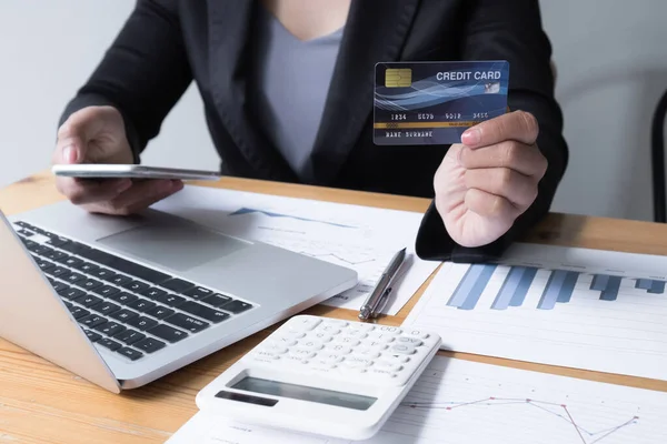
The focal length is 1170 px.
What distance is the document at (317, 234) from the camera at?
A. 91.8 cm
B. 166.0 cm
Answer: A
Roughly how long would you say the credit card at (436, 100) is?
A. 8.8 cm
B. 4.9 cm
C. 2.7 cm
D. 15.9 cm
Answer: A
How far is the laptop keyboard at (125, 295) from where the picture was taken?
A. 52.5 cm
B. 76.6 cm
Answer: B
